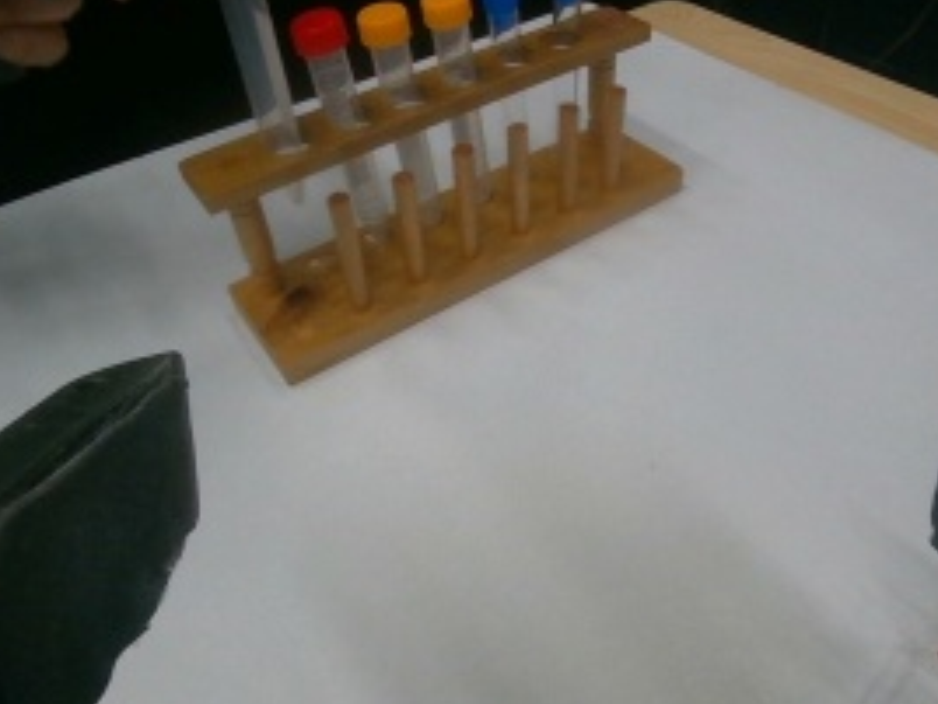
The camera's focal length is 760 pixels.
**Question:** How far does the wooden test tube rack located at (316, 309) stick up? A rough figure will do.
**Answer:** As it sits, the wooden test tube rack located at (316, 309) is 85 mm tall.

